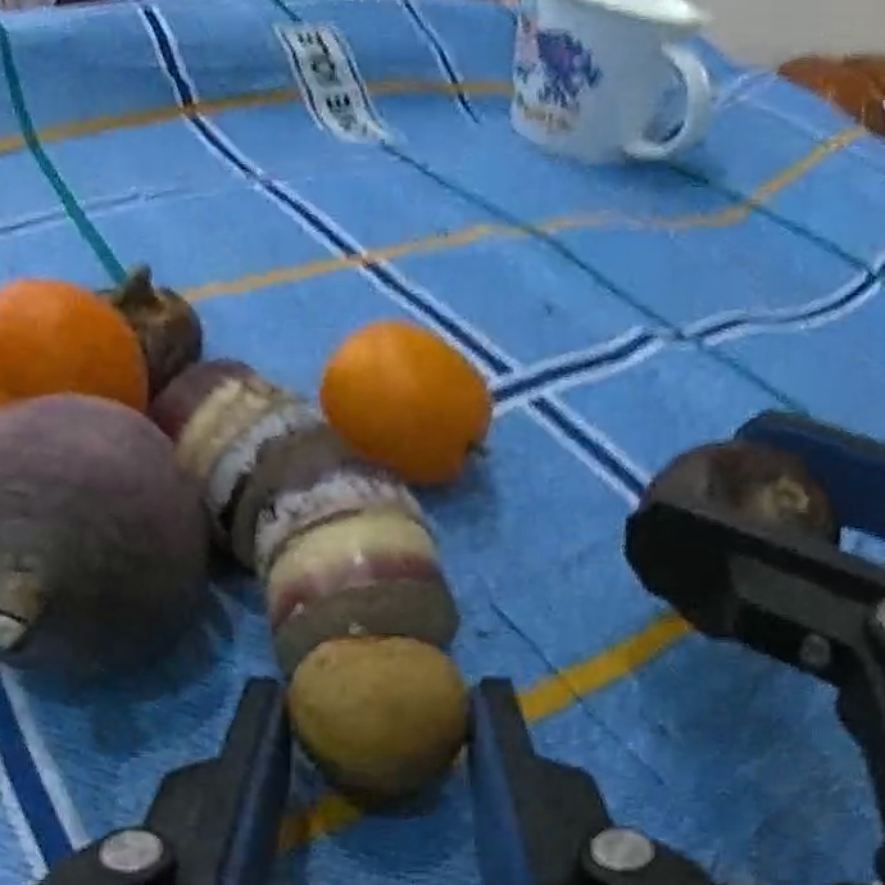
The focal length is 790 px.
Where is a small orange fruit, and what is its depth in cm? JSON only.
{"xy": [403, 395], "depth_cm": 16.5}
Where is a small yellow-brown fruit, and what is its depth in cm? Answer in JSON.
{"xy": [382, 713], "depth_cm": 10.9}
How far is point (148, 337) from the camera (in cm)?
18.2
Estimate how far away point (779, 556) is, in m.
0.11
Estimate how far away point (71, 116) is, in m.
0.31
